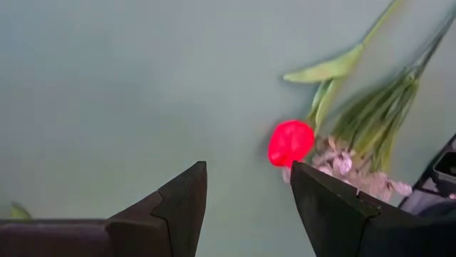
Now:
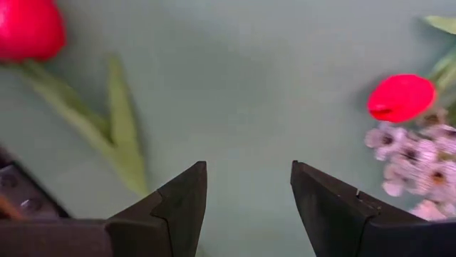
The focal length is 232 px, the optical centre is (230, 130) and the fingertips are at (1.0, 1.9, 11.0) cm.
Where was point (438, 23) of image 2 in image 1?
[294, 78]
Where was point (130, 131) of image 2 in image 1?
out of view
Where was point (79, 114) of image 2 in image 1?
out of view
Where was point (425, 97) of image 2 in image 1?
[307, 138]
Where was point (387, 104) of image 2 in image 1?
[282, 151]
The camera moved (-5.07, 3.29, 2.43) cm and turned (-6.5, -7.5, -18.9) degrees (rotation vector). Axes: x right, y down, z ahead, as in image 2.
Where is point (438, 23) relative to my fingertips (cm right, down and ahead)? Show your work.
In image 1: (294, 78)
Lens distortion: small
With the camera's turn undone = (294, 78) rotated by (6.5, 7.5, 18.9) degrees = (349, 78)
Shift in x = 349 - 438 = -89 px
Pixels from centre = 349 - 230 = 119 px
Depth = (focal length * move right - pixels from centre * move ahead) / shift = (232 * (-5.07) - 119 * 2.43) / (-89) = (-1176.24 - 289.17) / (-89) = -1465.41 / (-89) = 16.5 cm
Right of the camera: about 15.0 cm
Down from the camera: about -7.7 cm
Offset = (right, down, depth) - fingertips = (15.0, -7.7, 16.5) - (1.0, 1.9, 11.0) = (14.0, -9.6, 5.5) cm
Between the fingers? no
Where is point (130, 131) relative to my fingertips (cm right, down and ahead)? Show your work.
In image 1: out of view, so can't triangulate
Estimated depth: about 15.4 cm
Right of the camera = (x - centre x) * depth / focal length = (130 - 230) * 15.4 / 232 = -6.6 cm
Down from the camera = (y - centre y) * depth / focal length = (131 - 130) * 15.4 / 232 = 0.1 cm
Offset = (right, down, depth) - fingertips = (-6.6, 0.1, 15.4) - (1.0, 1.9, 11.0) = (-7.6, -1.8, 4.4) cm
Between the fingers? no
